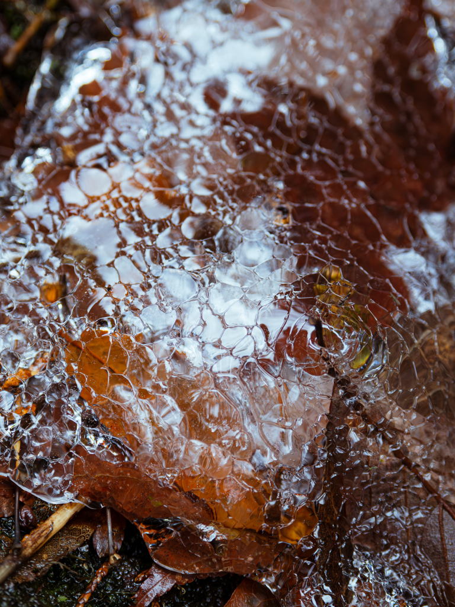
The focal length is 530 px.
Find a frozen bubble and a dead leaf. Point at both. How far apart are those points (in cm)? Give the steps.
Frozen bubble: at (90, 239), depth ≈ 12.8 cm
Dead leaf: at (60, 545), depth ≈ 11.1 cm
Offset in the image plane ≈ 6.5 cm
Depth offset = 12.8 - 11.1 = 1.7 cm
Straight-line distance = √(offset in the image plane² + depth offset²) = √(6.5² + 1.7²) = 6.7 cm
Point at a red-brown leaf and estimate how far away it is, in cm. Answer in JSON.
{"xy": [103, 534], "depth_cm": 11.5}
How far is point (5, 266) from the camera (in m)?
0.13
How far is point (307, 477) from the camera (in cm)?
11.5
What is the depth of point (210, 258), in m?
0.13
